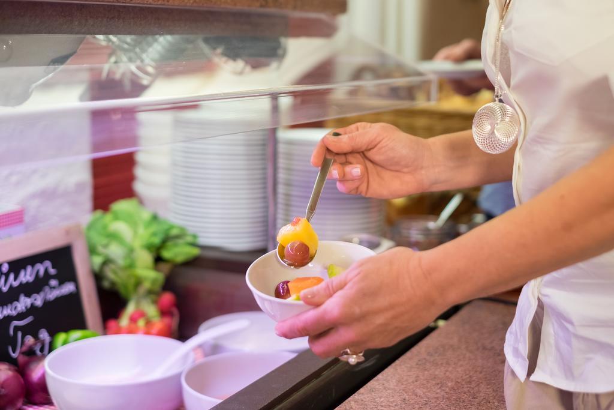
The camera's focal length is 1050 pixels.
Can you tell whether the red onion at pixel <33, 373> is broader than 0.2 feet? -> yes
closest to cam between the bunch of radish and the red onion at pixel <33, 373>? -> The red onion is closest.
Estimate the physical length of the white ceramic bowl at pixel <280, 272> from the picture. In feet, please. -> I'd guess 0.4 feet.
